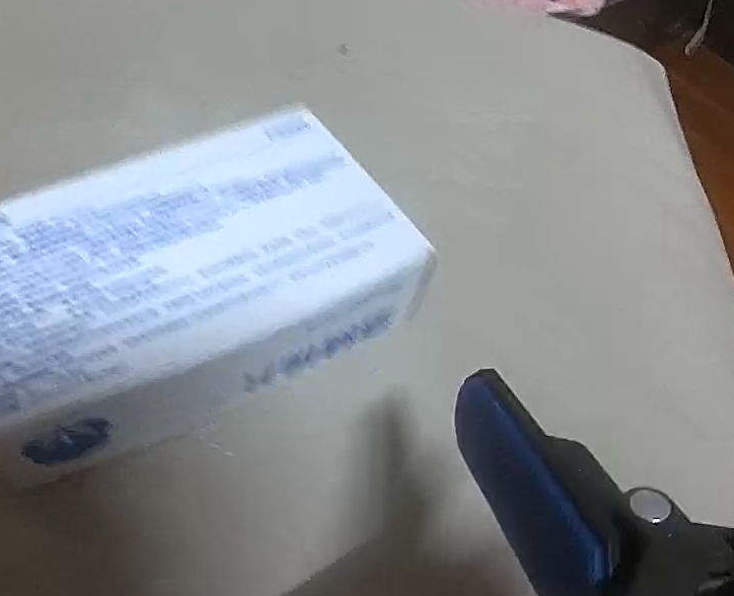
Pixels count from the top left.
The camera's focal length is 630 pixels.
Query: What's the distance between the spot at 142,122 and the spot at 731,211?
[A] 1191 mm
[B] 761 mm
Result: A
Query: Depth ordering question: the spot at 486,570 in front of the spot at 512,434 relative to the camera?
[A] No
[B] Yes
Result: A
Query: Along the viewing direction, how far away is the spot at 692,320?
[A] 71 mm
[B] 115 mm
[C] 186 mm
Result: C
Query: Is the spot at 142,122 farther from the camera than the spot at 731,211?
[A] No
[B] Yes
Result: A
Query: Find the distance between the spot at 235,55 and the camera.
[A] 129 mm
[B] 216 mm
Result: B
Query: What depth would a depth sensor at the camera report for the spot at 654,225?
[A] 70 mm
[B] 120 mm
[C] 208 mm
Result: C
